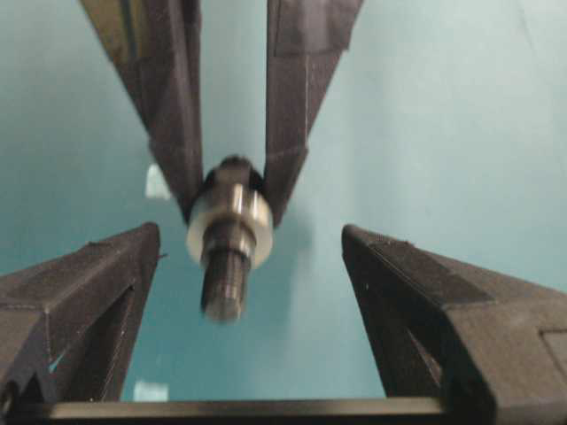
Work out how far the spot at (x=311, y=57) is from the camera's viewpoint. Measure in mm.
Around 132 mm.
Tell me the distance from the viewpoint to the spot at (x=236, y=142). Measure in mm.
Around 250 mm.
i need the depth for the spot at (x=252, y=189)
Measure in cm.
Around 15.3 cm.
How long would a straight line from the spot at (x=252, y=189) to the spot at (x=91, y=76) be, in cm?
Around 13.9 cm.
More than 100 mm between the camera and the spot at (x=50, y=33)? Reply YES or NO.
YES.
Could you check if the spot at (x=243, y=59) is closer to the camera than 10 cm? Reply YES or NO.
NO.
